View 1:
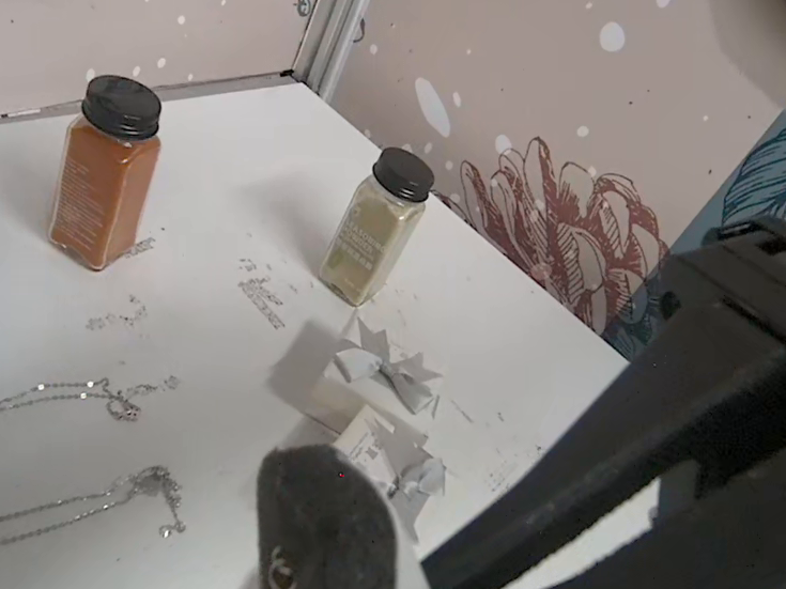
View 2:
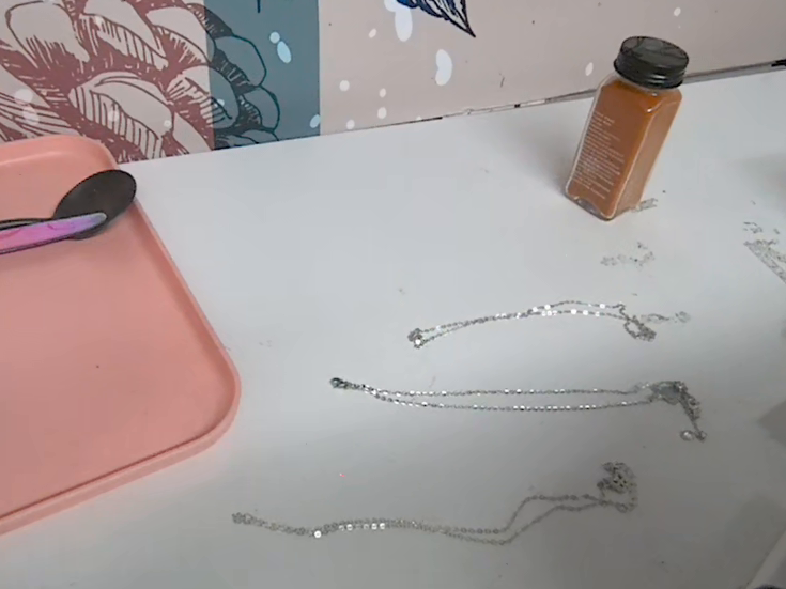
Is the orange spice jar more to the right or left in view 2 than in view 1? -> right
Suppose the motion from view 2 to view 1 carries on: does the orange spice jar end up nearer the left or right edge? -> left
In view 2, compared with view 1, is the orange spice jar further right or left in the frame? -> right
